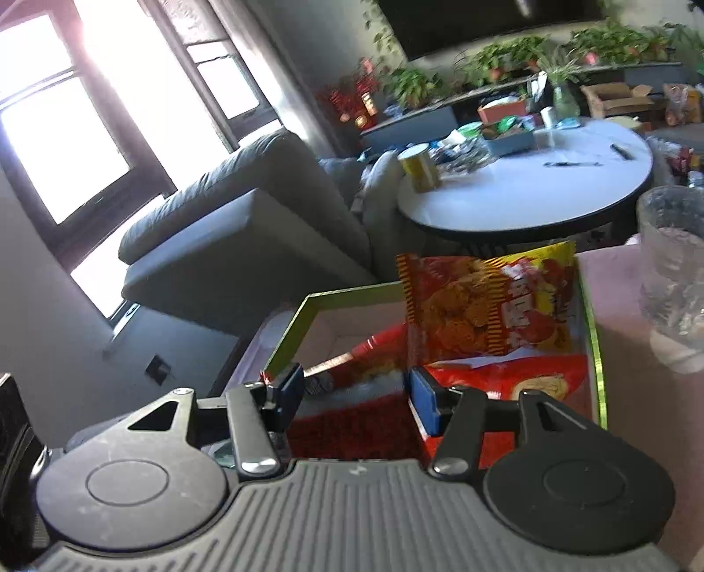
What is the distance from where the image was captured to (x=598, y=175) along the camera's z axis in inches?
20.93

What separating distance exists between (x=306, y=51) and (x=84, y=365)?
92.38 inches

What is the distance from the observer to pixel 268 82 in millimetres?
1796

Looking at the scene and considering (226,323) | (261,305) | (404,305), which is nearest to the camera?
(404,305)

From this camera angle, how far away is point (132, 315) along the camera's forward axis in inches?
37.13

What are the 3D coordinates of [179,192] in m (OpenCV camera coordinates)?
(-0.371, -0.212, 0.594)

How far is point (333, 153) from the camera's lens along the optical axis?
2084mm

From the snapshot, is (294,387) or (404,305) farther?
(404,305)

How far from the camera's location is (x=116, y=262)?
100.7 cm

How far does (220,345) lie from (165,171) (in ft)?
2.663

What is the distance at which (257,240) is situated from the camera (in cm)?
48.7

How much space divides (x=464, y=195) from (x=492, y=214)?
0.139m

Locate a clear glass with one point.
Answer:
[673, 273]

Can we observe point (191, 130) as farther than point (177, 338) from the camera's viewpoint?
Yes

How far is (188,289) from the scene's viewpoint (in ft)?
2.119

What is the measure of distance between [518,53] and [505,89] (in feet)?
0.977

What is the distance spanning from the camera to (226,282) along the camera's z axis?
2.005ft

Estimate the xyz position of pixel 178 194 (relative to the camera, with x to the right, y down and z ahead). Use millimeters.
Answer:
(-371, -207, 593)
